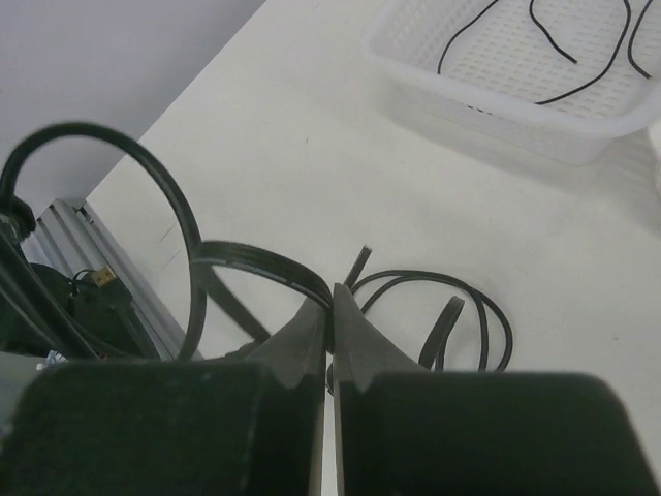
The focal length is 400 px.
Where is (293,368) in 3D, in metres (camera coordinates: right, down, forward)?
(-0.007, 0.022, 0.077)

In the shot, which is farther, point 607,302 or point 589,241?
point 589,241

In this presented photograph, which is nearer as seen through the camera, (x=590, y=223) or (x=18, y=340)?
(x=590, y=223)

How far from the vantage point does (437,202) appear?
41.2 centimetres

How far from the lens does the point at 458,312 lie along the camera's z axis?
1.180ft

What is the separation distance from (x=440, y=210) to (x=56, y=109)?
1.965ft

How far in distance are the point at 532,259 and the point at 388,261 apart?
13.0 centimetres

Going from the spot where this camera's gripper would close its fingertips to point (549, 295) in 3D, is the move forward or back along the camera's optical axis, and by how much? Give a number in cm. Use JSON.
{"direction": "forward", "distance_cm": 18.9}

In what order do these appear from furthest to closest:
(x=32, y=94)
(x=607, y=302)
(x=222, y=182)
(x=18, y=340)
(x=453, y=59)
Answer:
(x=32, y=94) > (x=222, y=182) > (x=453, y=59) > (x=18, y=340) > (x=607, y=302)

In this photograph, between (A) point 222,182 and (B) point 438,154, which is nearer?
(B) point 438,154

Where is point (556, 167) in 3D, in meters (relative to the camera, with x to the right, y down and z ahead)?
(0.213, -0.081, 0.380)

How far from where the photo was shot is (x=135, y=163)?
637 millimetres

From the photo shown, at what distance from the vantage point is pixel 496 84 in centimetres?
43.3

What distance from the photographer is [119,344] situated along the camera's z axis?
0.478 meters

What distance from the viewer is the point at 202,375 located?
34 mm

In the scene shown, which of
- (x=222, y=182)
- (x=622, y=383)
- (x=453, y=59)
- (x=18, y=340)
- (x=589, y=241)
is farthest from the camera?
(x=222, y=182)

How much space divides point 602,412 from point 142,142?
736 millimetres

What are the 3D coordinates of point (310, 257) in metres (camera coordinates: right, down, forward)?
(-0.023, 0.005, 0.441)

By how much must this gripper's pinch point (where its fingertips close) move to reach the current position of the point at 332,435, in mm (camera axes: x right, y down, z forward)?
(2, 146, 211)

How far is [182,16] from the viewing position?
66.2 cm

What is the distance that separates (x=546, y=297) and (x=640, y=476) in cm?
34.8

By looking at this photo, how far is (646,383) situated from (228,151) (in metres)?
0.521

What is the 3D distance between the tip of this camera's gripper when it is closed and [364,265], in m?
0.267

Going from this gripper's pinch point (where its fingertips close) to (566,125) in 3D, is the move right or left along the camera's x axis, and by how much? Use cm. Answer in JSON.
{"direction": "right", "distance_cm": 16.7}

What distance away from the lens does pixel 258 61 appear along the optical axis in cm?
62.6

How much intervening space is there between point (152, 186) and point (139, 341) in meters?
0.241

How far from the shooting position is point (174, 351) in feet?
1.506
